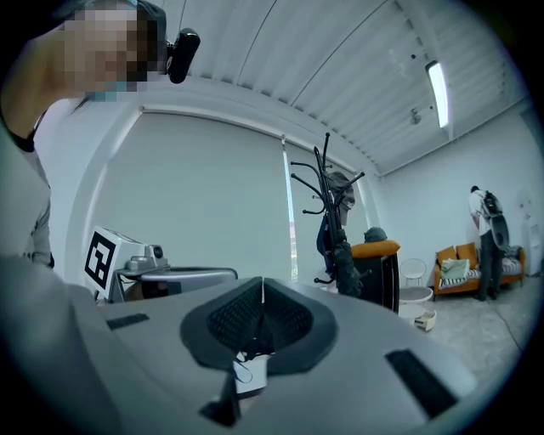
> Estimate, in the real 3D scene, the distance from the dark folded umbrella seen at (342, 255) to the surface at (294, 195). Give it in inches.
They're about 39.1 inches apart.
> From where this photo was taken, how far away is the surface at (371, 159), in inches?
About 88.8 inches from the camera.
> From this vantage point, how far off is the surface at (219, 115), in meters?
Maybe 1.155 meters.
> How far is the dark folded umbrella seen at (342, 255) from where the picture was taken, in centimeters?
About 42.4 centimeters.
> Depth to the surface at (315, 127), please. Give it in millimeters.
That's 1558 millimeters.
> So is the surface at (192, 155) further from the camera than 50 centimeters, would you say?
yes
